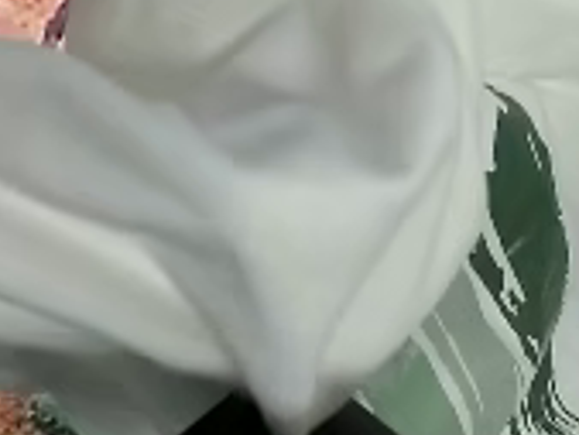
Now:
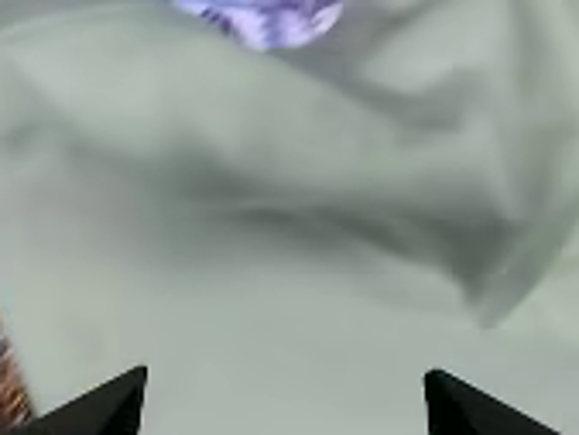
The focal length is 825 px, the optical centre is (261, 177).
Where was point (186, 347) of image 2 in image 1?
out of view
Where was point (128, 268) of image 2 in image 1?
out of view
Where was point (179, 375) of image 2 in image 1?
out of view
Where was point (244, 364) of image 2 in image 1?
out of view
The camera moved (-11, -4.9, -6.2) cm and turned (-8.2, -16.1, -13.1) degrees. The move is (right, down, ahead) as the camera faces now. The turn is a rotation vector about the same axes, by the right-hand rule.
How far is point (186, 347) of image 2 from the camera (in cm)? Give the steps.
Match in image 1: out of view, so can't triangulate
Depth by eye ≈ 29.7 cm
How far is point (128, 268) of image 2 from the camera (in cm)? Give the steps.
Match in image 1: out of view, so can't triangulate
Depth by eye ≈ 28.0 cm
